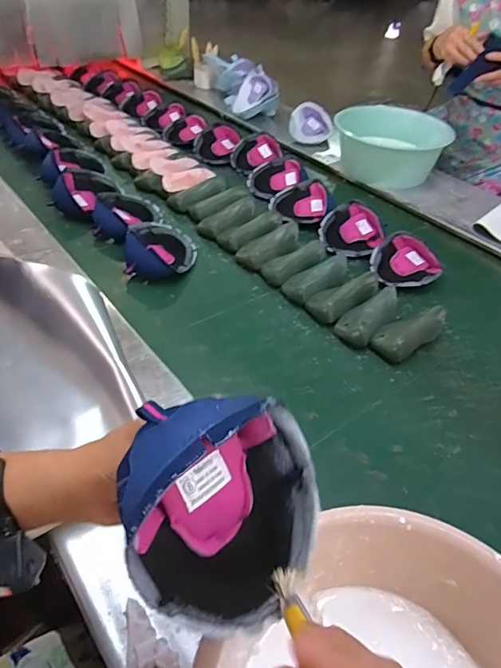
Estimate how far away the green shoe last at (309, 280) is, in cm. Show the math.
Opposite edges: (284, 296), (347, 259)
Physical span ~ 14.4 cm
Span in the image = sqrt((347 - 284)**2 + (296 - 259)**2) = 73 px
Focal length ~ 470 px
Depth = focal length * physical span / span in the image = 470 * 14.4 / 73 = 92.7 cm
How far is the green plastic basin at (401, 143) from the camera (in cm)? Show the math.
Opposite edges: (339, 138), (455, 138)
Physical span ~ 33.4 cm
Span in the image = 455 - 339 = 116 px
Depth = focal length * physical span / span in the image = 470 * 33.4 / 116 = 135.3 cm
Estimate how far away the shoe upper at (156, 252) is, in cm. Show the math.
Opposite edges: (123, 252), (197, 252)
Physical span ~ 15.2 cm
Span in the image = 197 - 123 = 74 px
Depth = focal length * physical span / span in the image = 470 * 15.2 / 74 = 96.5 cm
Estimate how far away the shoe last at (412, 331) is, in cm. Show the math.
Opposite edges: (378, 354), (444, 309)
Physical span ~ 14.1 cm
Span in the image = sqrt((444 - 378)**2 + (354 - 309)**2) = 80 px
Depth = focal length * physical span / span in the image = 470 * 14.1 / 80 = 82.8 cm
